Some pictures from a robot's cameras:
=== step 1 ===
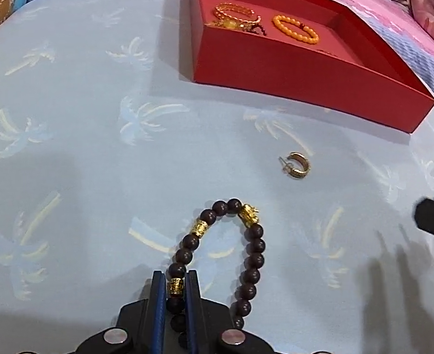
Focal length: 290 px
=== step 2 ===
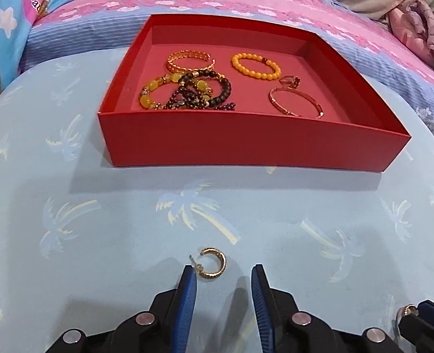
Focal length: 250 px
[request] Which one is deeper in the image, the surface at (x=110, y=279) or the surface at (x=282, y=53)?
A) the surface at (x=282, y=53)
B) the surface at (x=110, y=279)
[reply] A
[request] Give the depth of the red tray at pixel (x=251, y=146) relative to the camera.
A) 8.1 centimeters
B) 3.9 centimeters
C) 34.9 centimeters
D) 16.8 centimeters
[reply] D
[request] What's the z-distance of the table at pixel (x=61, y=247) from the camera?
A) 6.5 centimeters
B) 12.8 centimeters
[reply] B
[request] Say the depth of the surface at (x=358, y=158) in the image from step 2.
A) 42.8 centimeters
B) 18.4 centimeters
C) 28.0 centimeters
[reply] B
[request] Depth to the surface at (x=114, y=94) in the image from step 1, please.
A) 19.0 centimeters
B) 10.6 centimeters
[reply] A
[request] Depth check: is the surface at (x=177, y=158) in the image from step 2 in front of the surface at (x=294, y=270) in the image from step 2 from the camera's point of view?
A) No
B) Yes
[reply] A
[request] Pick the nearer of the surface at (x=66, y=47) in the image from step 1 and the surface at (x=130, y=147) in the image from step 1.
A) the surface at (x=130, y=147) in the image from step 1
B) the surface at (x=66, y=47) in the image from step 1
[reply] A
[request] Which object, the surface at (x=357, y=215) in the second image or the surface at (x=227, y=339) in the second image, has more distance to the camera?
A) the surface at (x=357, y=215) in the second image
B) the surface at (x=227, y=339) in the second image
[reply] A
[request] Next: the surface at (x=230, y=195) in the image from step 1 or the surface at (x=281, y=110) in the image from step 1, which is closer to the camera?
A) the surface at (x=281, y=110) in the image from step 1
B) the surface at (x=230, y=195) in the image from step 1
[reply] B
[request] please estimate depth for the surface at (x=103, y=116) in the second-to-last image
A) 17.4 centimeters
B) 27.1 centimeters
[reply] A
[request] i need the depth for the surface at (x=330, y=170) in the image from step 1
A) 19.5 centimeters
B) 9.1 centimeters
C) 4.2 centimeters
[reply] A
